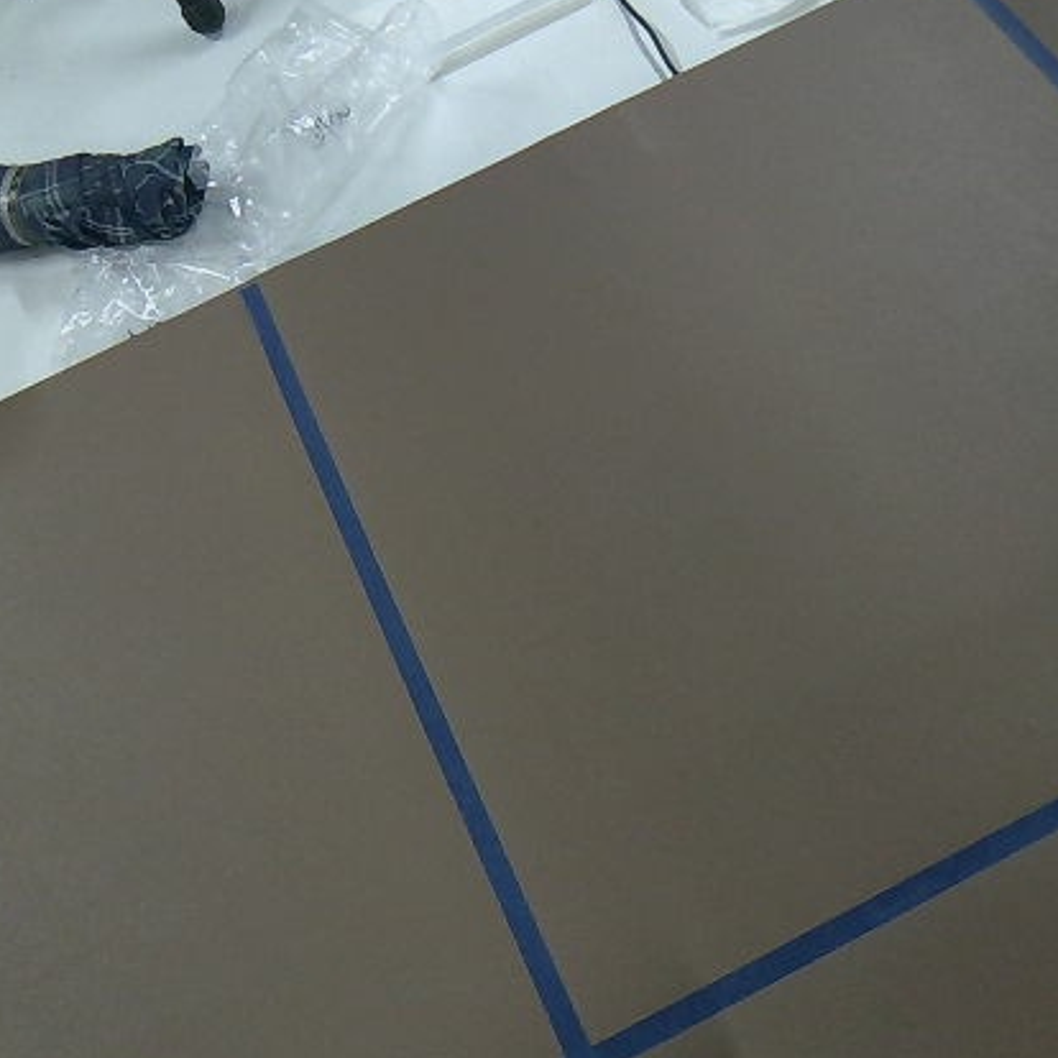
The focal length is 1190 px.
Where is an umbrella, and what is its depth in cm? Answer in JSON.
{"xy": [75, 200], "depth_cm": 70.9}
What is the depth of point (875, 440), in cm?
51.0
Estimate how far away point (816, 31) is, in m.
0.606
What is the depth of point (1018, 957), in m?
0.420
